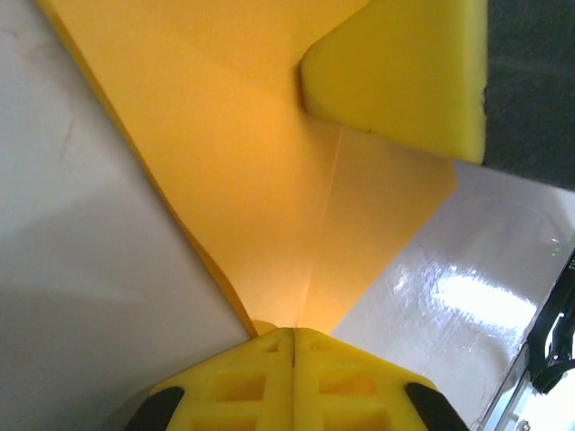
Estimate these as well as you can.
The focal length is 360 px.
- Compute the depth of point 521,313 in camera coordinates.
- 227 mm
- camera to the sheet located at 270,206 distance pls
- 84 mm
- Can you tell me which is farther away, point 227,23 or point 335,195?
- Point 335,195
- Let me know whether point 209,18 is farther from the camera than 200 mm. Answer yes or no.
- No
